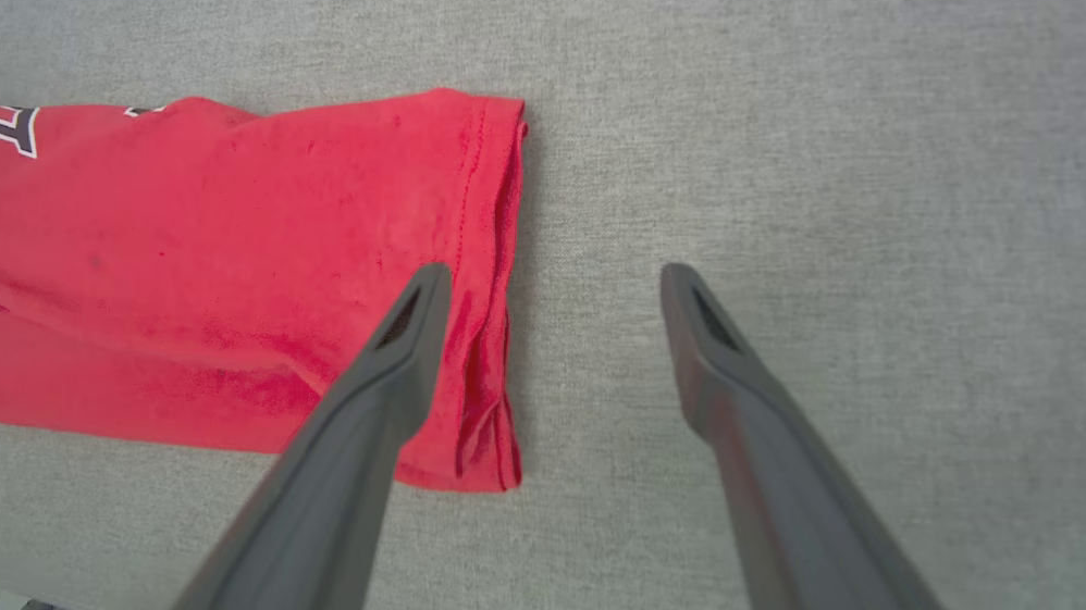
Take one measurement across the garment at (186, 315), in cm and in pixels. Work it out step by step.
Actual span ~ 13.5 cm
Edges: (184, 445), (190, 98)
Span in pixels = sqrt((190 - 184)**2 + (445 - 98)**2) = 347 px
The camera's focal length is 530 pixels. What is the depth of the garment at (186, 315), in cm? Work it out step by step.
Distance = focal length * actual span / span in pixels = 530 * 13.5 / 347 = 20.6 cm
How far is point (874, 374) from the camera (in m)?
0.156
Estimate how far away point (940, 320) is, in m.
0.154
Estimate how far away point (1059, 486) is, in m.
0.141
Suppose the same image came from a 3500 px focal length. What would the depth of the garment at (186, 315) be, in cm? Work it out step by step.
Distance = focal length * actual span / span in pixels = 3500 * 13.5 / 347 = 136.2 cm
